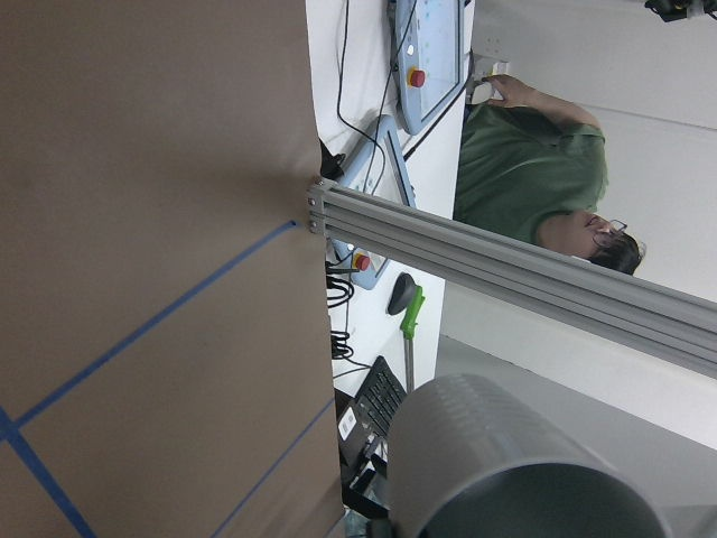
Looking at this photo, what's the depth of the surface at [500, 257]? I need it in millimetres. 515 mm
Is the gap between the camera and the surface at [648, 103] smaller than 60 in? No
